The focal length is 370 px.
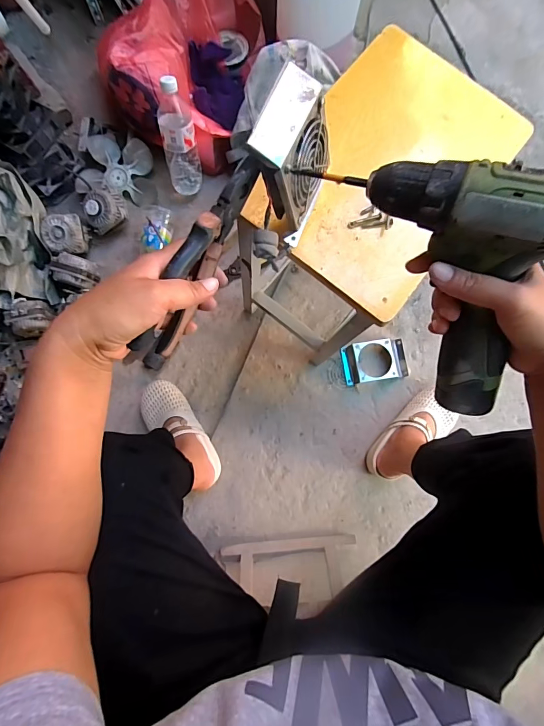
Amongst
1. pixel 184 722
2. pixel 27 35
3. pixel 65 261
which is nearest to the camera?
pixel 184 722

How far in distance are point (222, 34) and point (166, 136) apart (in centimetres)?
30.6

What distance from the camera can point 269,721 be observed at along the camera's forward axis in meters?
0.226

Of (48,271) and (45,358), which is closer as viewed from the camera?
(45,358)

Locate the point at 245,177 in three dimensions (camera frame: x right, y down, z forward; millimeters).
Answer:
(-23, -158, 319)

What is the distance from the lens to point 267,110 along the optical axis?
30.4 cm

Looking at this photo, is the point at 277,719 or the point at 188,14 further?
the point at 188,14

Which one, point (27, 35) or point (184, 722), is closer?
point (184, 722)

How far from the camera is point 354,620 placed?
0.435 m

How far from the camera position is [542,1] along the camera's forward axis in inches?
38.83

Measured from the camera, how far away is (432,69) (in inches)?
18.79

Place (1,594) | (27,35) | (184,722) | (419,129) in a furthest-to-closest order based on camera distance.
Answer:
(27,35) > (419,129) > (1,594) > (184,722)

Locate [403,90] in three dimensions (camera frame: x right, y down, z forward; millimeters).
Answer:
(165, -343, 470)

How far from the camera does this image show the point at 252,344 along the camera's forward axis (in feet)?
2.827

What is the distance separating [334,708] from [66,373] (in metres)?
0.291

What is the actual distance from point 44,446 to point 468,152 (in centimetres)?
55.4

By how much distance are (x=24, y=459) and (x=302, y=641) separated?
13.74 inches

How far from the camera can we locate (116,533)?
0.352 m

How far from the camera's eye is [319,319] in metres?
0.870

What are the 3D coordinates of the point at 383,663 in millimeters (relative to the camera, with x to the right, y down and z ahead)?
(82, 221, 275)

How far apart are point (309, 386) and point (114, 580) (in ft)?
1.896

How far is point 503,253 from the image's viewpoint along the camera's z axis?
0.261 m

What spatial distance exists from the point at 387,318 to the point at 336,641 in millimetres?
369
